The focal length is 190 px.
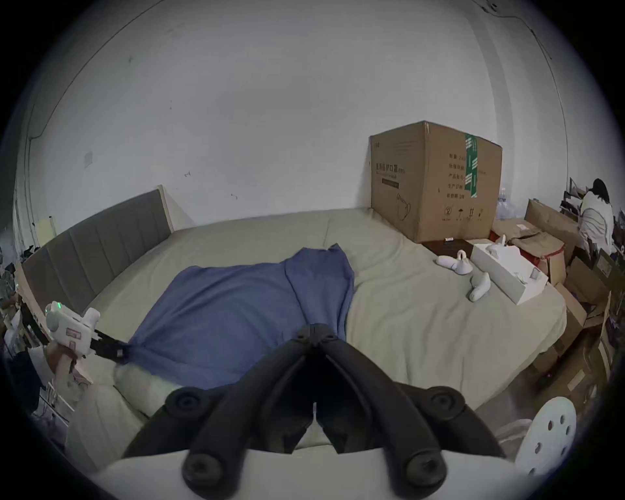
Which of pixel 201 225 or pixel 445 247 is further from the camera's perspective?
pixel 201 225

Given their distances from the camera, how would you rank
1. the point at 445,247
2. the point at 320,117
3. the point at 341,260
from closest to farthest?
the point at 341,260 < the point at 445,247 < the point at 320,117

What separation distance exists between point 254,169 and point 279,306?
971 mm

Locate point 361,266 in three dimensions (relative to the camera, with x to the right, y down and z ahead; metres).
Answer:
(0.154, 0.049, 0.568)

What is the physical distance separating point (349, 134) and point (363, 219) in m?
0.57

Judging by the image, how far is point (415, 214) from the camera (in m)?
0.68

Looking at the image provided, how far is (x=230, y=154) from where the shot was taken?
3.351ft

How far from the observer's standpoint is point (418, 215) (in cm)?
65.9

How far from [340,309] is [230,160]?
112.6cm

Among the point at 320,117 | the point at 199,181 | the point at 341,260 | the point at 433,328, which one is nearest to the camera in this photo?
the point at 433,328

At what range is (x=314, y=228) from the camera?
0.91m

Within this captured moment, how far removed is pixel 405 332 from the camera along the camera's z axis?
333 millimetres

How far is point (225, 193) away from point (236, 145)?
0.33m

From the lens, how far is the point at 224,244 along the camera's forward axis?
0.81 metres

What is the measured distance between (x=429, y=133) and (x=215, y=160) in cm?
120.9

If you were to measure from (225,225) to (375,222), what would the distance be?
903 mm

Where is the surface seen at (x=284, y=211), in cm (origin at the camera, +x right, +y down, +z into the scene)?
(-18.7, -26.3, 122.0)

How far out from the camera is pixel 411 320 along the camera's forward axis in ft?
1.17

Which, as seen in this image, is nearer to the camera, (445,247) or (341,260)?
(341,260)

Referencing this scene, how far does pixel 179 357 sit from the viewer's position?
28.6 cm

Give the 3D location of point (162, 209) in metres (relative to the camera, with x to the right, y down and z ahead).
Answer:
(-1.111, -0.303, 1.054)

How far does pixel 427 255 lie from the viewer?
0.60 metres
